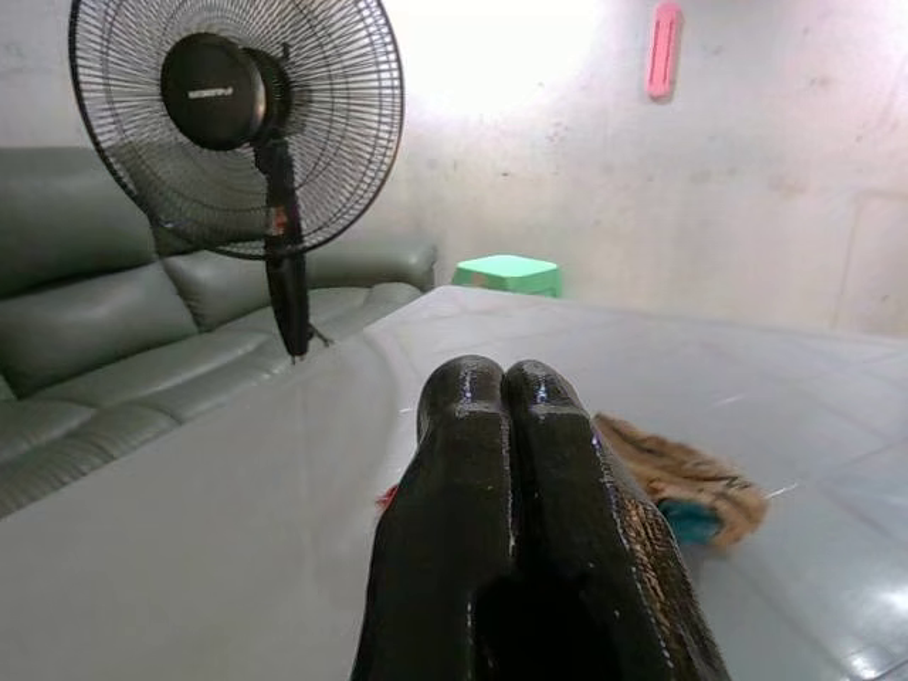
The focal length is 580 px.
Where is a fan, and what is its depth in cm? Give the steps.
Pixel: (244, 119)
Opposite edges: (115, 178), (385, 178)
Apparent size = 385 - 115 = 270 px
True size ≈ 35.3 cm
Depth = focal length · true size / apparent size = 580 · 35.3 / 270 = 75.8 cm
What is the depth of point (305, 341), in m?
0.93
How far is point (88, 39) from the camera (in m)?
0.69
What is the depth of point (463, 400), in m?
0.08
